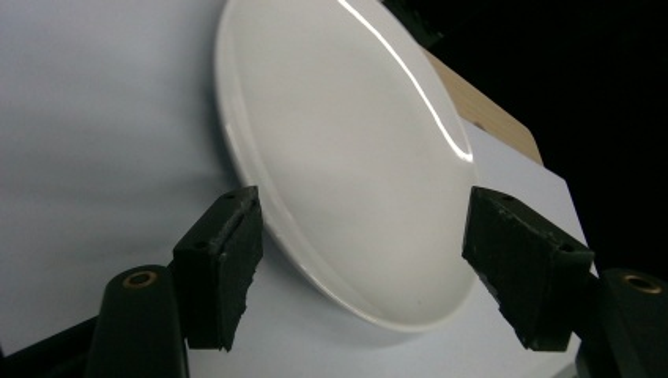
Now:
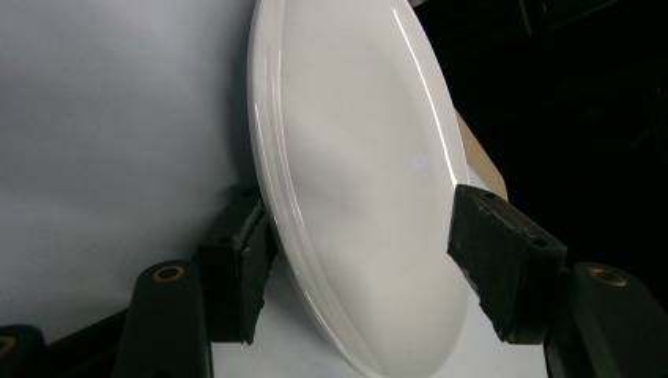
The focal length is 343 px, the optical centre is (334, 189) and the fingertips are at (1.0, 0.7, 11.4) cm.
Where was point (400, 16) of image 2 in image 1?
[363, 12]
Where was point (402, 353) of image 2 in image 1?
[410, 305]
